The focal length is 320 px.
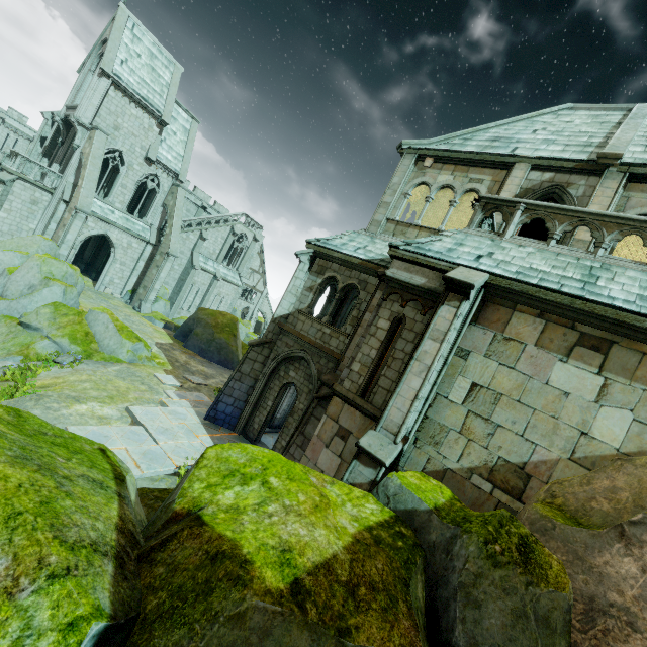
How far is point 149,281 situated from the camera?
2806cm

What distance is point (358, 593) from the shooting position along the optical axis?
2477 millimetres

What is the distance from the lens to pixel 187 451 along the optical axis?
34.3ft

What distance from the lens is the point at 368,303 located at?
11508mm

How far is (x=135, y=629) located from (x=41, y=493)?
96 centimetres

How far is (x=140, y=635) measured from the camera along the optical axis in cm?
186

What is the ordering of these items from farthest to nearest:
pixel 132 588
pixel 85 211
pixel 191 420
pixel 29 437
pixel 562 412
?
pixel 85 211 > pixel 191 420 > pixel 562 412 > pixel 29 437 > pixel 132 588

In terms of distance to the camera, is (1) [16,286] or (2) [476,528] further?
(1) [16,286]

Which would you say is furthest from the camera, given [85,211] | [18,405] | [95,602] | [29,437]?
[85,211]

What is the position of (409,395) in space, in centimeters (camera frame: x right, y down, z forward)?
(197, 165, 737)

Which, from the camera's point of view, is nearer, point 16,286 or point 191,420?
point 191,420

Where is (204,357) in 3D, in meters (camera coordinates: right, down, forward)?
(-8.66, 2.47, 23.59)

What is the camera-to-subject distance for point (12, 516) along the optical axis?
1.65m

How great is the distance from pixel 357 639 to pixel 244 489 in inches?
56.3

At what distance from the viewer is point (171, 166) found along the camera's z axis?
29422mm

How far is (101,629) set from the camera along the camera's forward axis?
5.14ft

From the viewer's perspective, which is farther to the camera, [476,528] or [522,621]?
[476,528]

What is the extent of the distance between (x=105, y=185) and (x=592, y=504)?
3689 centimetres

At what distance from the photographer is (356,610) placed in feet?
7.66

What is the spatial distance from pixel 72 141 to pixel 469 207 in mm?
31227

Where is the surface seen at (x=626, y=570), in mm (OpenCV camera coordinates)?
(3380, 2759, 3611)

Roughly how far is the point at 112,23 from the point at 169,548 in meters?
36.5

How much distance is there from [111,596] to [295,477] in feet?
6.22
